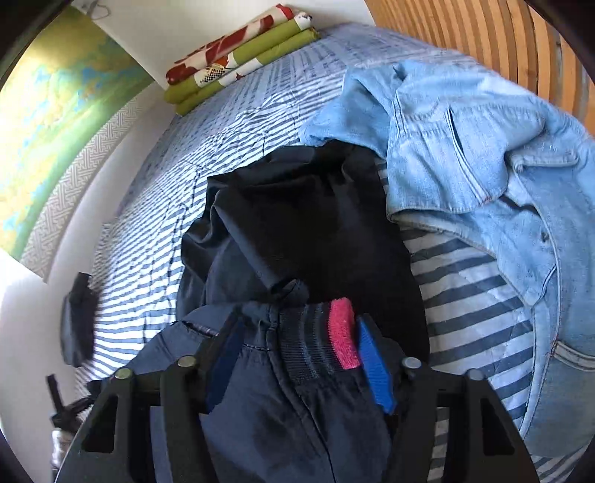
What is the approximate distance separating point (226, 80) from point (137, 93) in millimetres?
579

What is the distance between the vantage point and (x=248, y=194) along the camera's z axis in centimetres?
18.9

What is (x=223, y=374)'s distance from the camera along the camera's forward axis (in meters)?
0.080

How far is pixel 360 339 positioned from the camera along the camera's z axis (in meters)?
0.100

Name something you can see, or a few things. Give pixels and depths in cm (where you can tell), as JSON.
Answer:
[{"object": "waistband", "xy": [319, 342], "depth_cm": 11.3}, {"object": "slatted headboard", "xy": [483, 37]}]

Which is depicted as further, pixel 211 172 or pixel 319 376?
pixel 211 172

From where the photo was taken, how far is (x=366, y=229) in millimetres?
150

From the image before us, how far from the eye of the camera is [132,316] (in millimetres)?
322

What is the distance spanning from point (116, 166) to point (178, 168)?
0.602 metres

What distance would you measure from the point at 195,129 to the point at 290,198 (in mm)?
640

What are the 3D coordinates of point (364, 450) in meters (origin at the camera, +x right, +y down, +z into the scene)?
(0.043, 0.115, 0.097)

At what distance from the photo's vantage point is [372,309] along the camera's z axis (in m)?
0.129

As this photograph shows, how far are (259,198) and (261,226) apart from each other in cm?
4.5

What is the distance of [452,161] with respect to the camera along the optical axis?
13.0 centimetres

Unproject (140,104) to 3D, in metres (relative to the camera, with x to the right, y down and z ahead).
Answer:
(-0.834, -0.840, 0.818)

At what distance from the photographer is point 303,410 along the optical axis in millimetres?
119

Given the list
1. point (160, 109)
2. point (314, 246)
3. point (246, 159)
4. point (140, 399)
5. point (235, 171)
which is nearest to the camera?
point (140, 399)

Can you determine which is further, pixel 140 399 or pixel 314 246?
pixel 314 246
